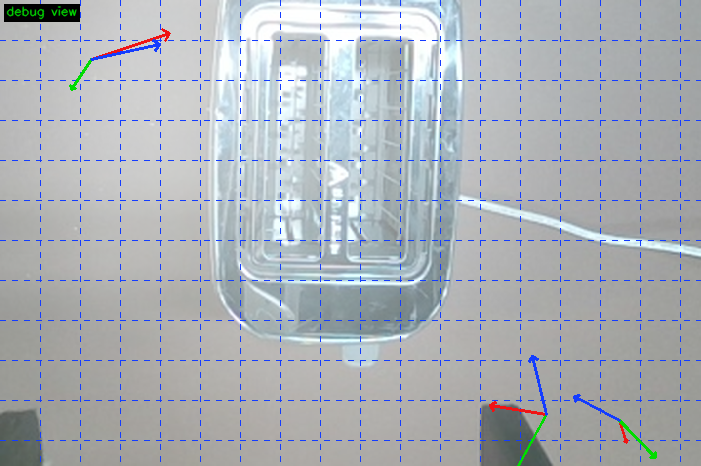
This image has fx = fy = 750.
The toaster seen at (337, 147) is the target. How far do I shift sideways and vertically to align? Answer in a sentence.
In the plane perpendicular to the gripper's axis, the tool must move to align with the toaster seen at (337, 147) by 0.030 metres to the right and 0.027 metres up.
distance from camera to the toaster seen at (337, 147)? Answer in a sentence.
The toaster seen at (337, 147) appears at a camera distance of 0.454 metres.
